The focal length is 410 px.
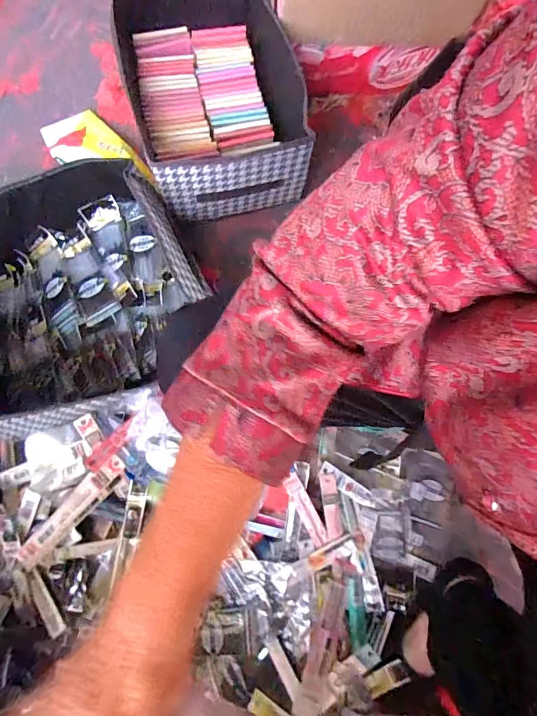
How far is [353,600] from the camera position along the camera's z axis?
0.638 m

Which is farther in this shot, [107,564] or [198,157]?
[198,157]

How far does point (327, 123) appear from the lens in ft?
2.842

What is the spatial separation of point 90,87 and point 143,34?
0.623 ft

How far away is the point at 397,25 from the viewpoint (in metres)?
0.709

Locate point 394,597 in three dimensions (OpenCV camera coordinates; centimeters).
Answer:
(18.2, 34.2, 64.2)

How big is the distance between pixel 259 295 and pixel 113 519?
0.543 meters

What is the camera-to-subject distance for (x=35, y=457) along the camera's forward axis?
639 millimetres

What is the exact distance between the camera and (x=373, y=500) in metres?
0.682

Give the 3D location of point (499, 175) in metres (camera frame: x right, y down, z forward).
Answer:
(0.076, -0.062, 0.133)

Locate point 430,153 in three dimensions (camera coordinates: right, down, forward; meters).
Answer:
(0.060, -0.077, 0.147)

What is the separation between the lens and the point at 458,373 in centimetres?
23.2

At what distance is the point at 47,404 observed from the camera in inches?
26.55

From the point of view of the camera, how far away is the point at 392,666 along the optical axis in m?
0.613

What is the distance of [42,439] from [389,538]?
56.9cm

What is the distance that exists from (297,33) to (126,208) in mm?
462

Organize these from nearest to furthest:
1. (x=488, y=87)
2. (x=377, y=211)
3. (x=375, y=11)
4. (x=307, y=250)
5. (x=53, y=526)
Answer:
(x=488, y=87) → (x=377, y=211) → (x=307, y=250) → (x=53, y=526) → (x=375, y=11)

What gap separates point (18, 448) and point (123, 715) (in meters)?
0.664

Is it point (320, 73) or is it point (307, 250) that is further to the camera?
point (320, 73)

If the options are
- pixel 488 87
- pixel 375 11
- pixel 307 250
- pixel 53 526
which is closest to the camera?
pixel 488 87

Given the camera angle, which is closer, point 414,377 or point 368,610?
point 414,377

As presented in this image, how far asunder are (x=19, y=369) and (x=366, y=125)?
2.858 feet

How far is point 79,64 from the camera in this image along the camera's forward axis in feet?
2.954
